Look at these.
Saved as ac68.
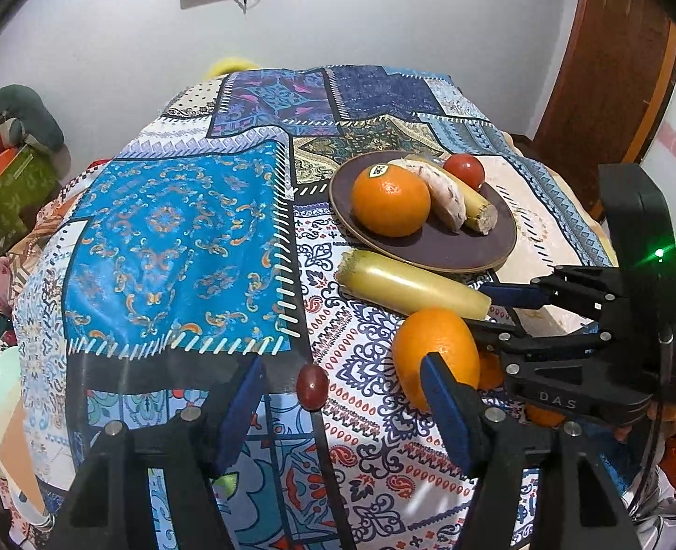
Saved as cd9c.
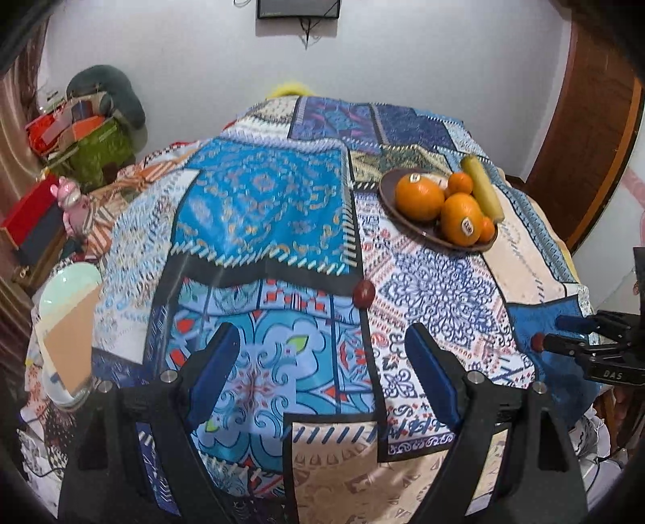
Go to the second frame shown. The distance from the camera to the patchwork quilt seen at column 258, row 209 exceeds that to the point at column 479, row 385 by 226 millimetres.
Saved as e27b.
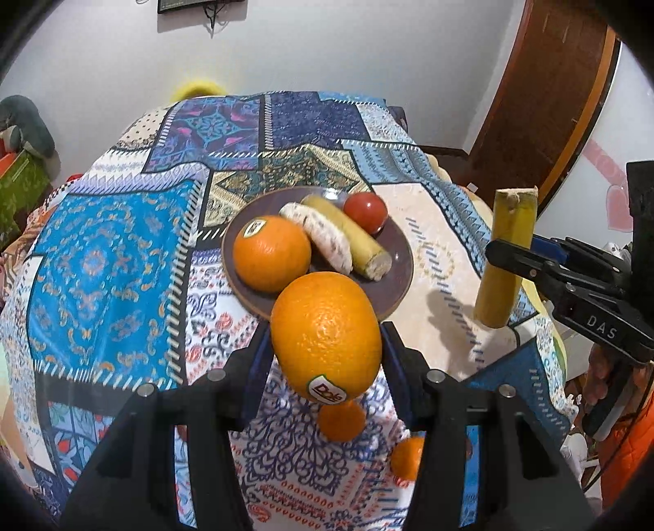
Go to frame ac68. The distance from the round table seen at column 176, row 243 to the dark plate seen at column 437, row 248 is 228 millimetres.
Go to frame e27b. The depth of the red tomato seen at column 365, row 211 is 258 millimetres.
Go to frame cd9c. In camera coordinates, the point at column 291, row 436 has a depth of 143 millimetres.
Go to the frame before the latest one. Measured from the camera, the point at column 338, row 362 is 176 millimetres away.
